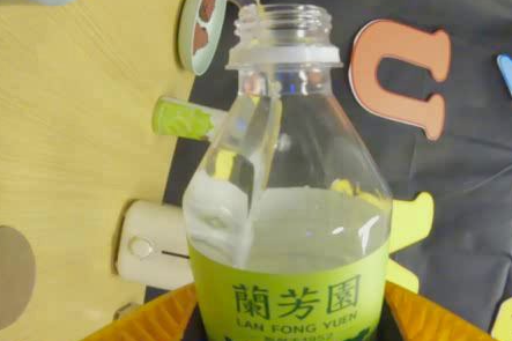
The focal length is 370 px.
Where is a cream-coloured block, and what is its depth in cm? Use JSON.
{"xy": [149, 245], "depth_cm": 40.9}
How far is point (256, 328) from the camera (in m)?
0.088
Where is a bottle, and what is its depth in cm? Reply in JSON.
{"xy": [288, 230], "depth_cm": 8.8}
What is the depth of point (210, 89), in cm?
75.1
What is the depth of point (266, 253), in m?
0.086
